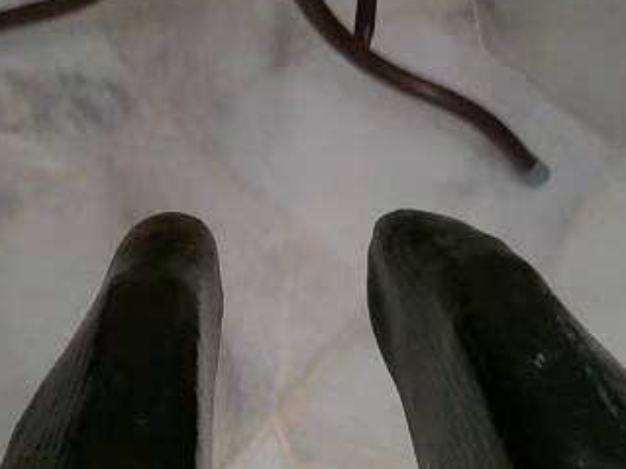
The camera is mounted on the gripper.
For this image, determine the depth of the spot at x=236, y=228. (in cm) 76.9 centimetres.
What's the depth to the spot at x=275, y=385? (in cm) 71.6 centimetres.
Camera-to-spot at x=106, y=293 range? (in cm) 7.4 centimetres.
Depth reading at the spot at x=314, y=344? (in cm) 73.4 centimetres.
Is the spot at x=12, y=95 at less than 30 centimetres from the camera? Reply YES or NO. NO.
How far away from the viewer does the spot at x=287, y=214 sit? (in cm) 78.1 centimetres.
